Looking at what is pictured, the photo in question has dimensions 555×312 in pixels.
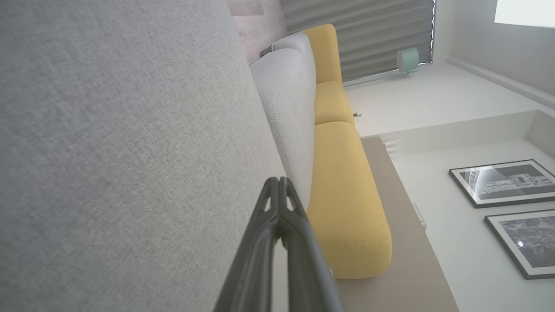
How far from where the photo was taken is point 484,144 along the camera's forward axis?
6.125ft

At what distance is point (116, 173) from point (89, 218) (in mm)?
28

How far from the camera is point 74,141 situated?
0.106 metres

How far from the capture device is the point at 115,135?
0.416 feet

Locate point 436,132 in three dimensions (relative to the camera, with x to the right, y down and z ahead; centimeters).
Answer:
(144.6, -30.1, 188.4)

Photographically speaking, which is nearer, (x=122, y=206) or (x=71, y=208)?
(x=71, y=208)

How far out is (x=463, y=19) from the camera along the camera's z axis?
2.657m

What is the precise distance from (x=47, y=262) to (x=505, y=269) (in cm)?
175.0

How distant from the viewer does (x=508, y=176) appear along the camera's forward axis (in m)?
1.500

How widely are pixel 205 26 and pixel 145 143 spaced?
0.176 meters

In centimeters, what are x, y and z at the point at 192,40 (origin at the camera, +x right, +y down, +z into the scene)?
(-8.6, -12.6, 21.1)

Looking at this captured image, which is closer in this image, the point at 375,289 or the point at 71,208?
the point at 71,208

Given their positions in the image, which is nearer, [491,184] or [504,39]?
[491,184]

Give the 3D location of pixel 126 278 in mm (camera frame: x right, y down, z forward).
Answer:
(-92, 69, 125)

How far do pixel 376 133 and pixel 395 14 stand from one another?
2198mm

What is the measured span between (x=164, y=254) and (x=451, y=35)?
4247 millimetres

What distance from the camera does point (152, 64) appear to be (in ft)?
0.519

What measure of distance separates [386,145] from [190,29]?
7.003 ft

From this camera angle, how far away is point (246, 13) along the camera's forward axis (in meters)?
1.512

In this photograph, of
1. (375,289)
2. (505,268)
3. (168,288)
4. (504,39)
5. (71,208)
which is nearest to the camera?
(71,208)

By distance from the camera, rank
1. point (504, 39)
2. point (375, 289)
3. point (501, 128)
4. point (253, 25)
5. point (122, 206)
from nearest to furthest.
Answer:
point (122, 206), point (375, 289), point (253, 25), point (501, 128), point (504, 39)

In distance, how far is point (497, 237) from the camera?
121.4 cm

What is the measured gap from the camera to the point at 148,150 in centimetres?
14.6
